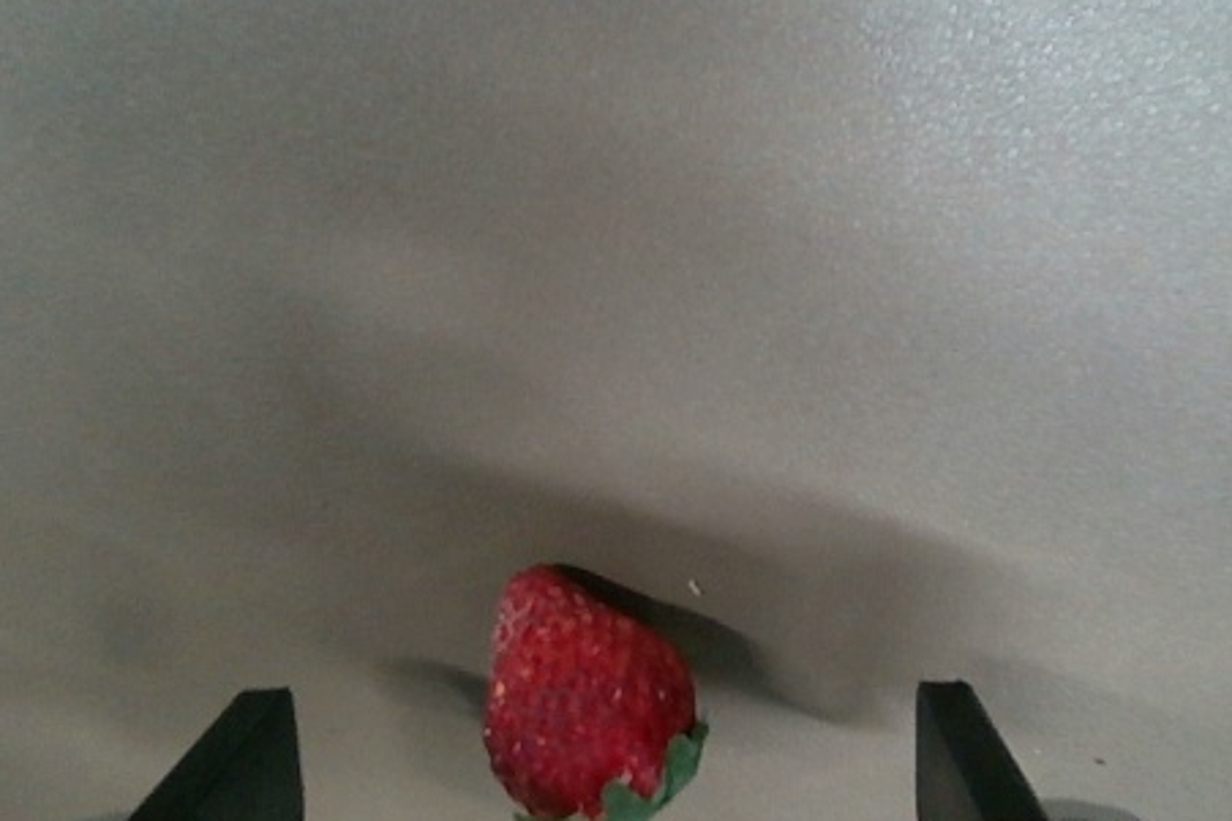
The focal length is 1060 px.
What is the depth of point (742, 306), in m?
0.139
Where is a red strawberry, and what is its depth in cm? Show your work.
Location: (590, 729)
Endpoints: (483, 723), (688, 667)
Apparent size = √((688 − 483)² + (723 − 667)²) = 213 px
Physical size ≈ 2.8 cm
Distance = focal length × physical size ÷ apparent size = 1060 × 2.8 ÷ 213 = 13.9 cm
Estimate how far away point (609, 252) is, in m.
0.138
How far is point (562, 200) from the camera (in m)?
0.137
